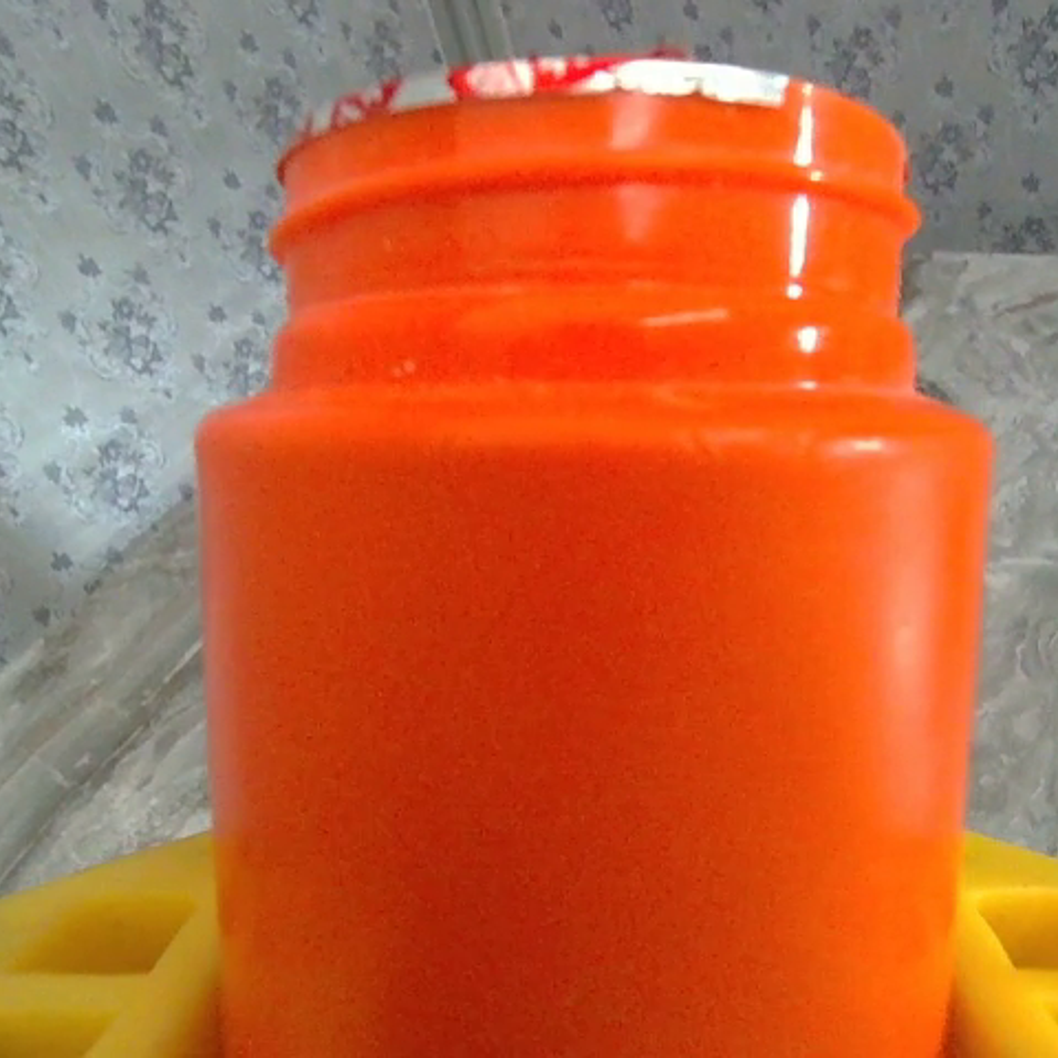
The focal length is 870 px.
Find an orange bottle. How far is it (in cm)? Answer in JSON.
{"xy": [596, 519], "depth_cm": 4.7}
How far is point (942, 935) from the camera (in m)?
0.06
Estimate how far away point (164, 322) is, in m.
0.54
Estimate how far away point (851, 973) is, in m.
0.05
